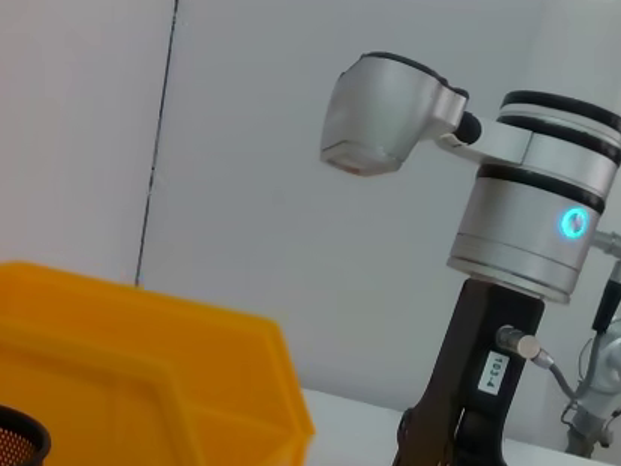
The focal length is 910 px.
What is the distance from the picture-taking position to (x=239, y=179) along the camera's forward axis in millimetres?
874

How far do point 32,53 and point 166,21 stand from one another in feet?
0.734

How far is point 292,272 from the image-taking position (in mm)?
864

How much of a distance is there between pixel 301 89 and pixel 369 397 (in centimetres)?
29.3

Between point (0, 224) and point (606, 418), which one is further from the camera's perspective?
point (606, 418)

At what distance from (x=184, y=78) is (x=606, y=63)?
21.28 inches

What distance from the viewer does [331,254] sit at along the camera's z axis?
853 mm

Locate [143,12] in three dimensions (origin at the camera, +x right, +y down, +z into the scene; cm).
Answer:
(-14.9, -19.7, 82.6)

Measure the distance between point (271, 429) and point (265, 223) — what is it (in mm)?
366

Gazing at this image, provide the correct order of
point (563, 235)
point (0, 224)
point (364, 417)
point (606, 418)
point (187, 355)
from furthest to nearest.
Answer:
1. point (606, 418)
2. point (364, 417)
3. point (0, 224)
4. point (187, 355)
5. point (563, 235)

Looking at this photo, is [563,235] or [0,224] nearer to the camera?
[563,235]

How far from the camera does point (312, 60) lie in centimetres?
85.0

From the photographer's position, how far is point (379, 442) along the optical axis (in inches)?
28.46

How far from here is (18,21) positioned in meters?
0.648

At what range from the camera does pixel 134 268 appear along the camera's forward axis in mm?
898

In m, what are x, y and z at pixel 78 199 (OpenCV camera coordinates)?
(-0.195, -0.029, 0.769)

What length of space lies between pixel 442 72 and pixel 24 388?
508mm

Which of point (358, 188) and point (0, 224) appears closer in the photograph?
point (0, 224)

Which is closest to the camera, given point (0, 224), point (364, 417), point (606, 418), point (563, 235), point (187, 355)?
point (563, 235)

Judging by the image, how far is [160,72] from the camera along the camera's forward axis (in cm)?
87.9

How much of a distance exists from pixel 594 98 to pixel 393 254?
0.436 m

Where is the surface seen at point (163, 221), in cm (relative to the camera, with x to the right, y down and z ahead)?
(-14.5, -1.1, 89.8)

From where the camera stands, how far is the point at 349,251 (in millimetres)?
848
